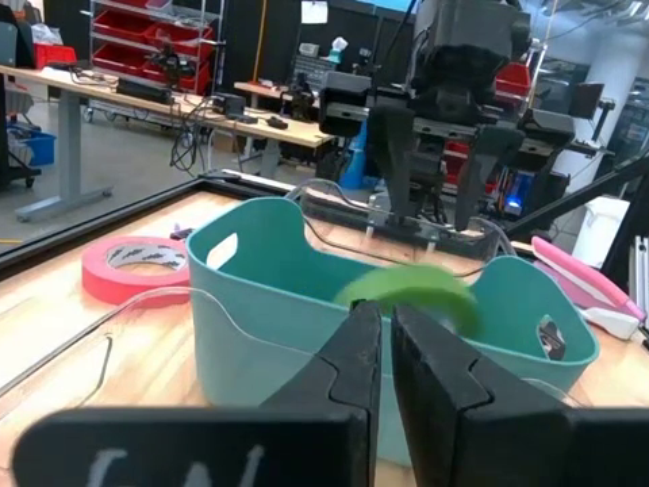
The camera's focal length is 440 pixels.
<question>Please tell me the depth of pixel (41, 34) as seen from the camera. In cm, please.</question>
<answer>230.4</answer>
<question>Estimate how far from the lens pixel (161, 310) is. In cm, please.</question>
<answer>43.1</answer>
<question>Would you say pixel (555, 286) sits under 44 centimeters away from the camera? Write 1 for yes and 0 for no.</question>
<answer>1</answer>
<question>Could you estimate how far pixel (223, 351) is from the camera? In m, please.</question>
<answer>0.253</answer>
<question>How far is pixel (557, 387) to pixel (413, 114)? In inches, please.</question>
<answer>7.5</answer>
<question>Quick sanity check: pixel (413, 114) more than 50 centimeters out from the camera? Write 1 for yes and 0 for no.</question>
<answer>0</answer>
